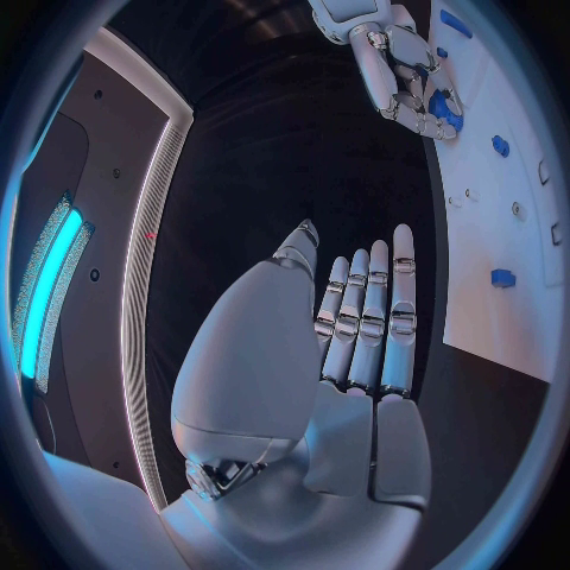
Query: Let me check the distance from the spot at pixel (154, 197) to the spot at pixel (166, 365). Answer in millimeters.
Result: 1050mm
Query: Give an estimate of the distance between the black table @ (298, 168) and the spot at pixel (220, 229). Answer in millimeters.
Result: 459mm
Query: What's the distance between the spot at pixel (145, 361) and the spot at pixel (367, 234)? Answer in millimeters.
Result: 1730mm
